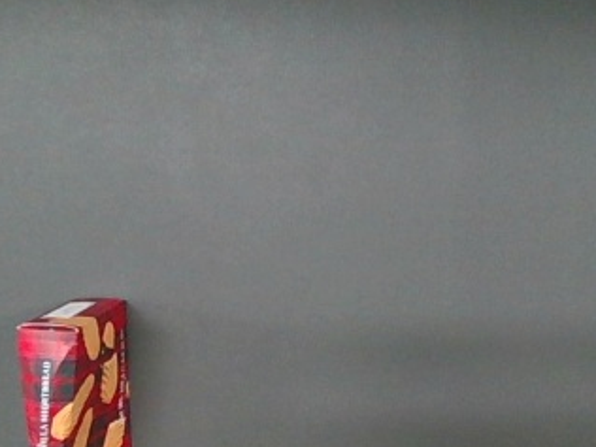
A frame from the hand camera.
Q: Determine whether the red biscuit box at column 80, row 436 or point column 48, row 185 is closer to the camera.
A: red biscuit box at column 80, row 436
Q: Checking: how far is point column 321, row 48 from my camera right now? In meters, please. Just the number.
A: 0.532
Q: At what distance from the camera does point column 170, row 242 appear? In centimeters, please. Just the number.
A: 54.1
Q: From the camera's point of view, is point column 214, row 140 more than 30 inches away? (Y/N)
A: N.
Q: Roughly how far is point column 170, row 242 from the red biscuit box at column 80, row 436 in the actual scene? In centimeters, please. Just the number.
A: 15.2
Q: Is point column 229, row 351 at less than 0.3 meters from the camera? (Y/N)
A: N.
